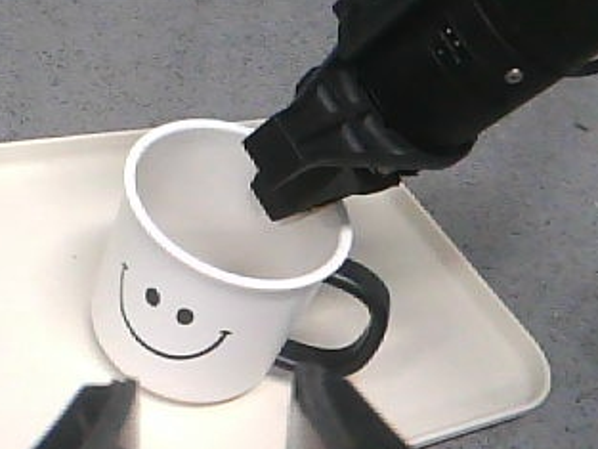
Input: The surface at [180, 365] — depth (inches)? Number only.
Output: 14.4
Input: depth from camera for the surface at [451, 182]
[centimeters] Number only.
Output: 58.9
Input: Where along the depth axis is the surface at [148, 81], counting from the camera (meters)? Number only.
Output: 0.562
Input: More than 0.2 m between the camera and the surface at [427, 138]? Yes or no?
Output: yes
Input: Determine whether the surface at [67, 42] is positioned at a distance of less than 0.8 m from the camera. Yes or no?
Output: yes
